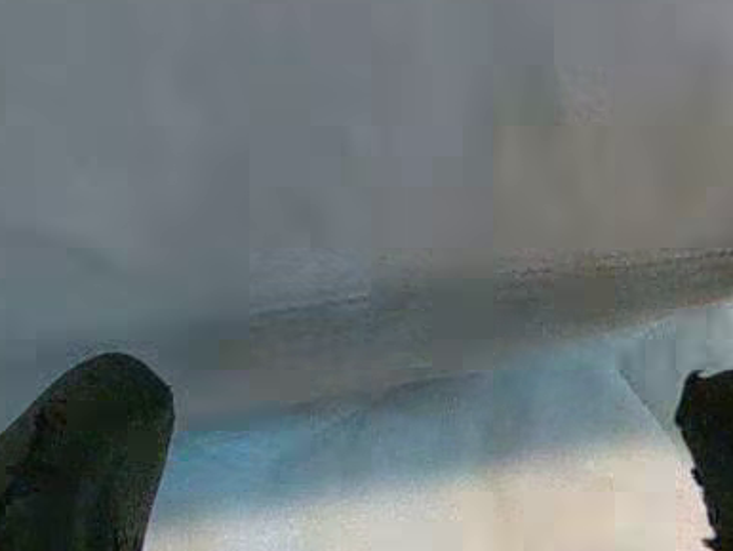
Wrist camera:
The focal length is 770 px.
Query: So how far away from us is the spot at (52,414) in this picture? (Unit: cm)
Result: 7.8
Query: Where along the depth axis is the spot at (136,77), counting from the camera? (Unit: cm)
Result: 12.7
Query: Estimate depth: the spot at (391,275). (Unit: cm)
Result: 13.0
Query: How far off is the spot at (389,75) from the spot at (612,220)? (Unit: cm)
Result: 4.3
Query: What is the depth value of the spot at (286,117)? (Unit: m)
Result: 0.127
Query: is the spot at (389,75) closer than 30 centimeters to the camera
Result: yes
